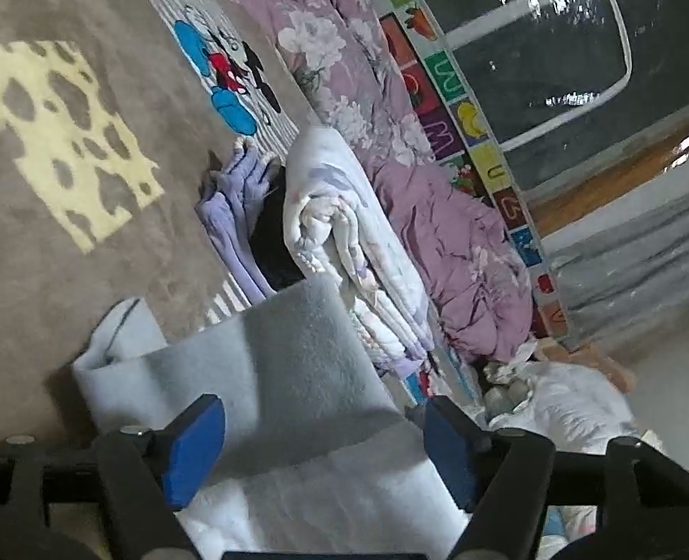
Could you figure out which of pixel 77,414 and pixel 208,96 is farther away?

Pixel 208,96.

Of the two, pixel 104,349 and pixel 395,147, which is closest to the camera?

Pixel 104,349.

What's farther from the viewpoint: pixel 681,8 or pixel 120,328?

Pixel 681,8.

Give me the direct distance from pixel 77,414 to pixel 395,147. Answer in inches.

50.8 inches.

Let me know the depth of pixel 478,201. Answer in inches.

67.0 inches.

Pixel 104,349 to pixel 681,8, how far in inches?

82.7 inches.

